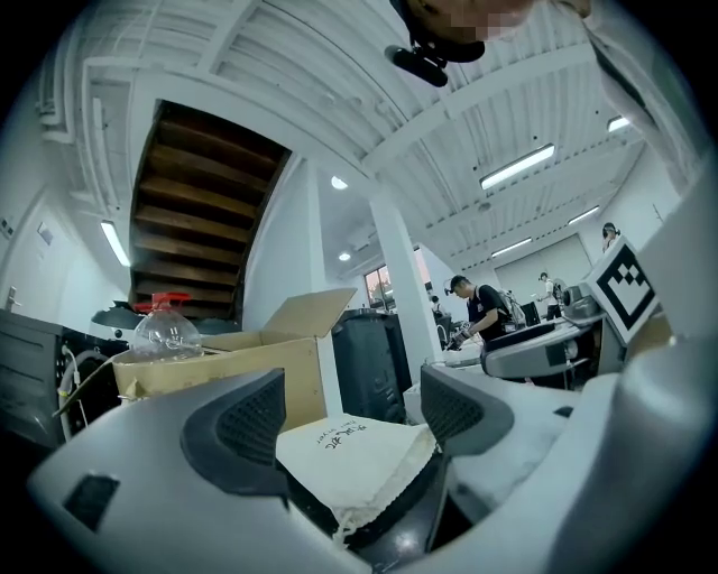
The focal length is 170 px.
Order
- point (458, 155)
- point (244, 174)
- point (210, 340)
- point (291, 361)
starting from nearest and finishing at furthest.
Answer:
point (291, 361) → point (210, 340) → point (244, 174) → point (458, 155)

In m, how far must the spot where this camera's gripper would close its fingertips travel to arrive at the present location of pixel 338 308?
0.51

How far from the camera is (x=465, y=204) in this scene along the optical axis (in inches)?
97.24

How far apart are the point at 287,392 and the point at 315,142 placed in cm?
167.7

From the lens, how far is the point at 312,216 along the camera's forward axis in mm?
1055

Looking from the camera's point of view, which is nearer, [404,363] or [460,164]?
[404,363]

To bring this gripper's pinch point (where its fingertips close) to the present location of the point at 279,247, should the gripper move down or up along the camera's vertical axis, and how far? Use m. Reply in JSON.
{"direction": "up", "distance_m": 0.383}

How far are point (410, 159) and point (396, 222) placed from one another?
890 millimetres

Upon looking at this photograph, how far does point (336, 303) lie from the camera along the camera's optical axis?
0.65 meters

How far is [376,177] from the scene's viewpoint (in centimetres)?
176.7

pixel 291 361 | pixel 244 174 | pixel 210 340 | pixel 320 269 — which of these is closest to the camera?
pixel 291 361

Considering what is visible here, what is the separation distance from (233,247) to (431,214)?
9.736ft

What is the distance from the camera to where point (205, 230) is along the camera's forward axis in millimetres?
1244

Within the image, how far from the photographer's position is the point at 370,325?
46.79 inches

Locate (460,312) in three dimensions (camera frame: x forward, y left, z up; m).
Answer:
(4.737, -3.176, -0.779)

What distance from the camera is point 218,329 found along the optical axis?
3.429 feet

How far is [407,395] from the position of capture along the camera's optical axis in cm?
75.7

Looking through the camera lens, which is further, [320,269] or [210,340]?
[320,269]

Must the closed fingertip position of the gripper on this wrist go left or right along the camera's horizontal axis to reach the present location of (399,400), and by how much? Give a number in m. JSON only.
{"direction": "right", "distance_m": 0.315}

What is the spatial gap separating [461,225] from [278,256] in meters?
3.35

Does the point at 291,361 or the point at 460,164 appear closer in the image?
the point at 291,361

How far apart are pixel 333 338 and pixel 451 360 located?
4.099 ft

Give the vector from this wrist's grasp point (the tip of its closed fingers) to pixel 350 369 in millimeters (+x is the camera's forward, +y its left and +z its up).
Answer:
(859, 50, -448)

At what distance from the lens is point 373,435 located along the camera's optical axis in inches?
10.14

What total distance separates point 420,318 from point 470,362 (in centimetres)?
70.4

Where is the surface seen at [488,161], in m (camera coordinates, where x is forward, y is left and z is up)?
(1.626, -1.761, 1.687)

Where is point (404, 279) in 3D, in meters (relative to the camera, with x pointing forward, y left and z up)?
(1.450, -0.410, 0.064)
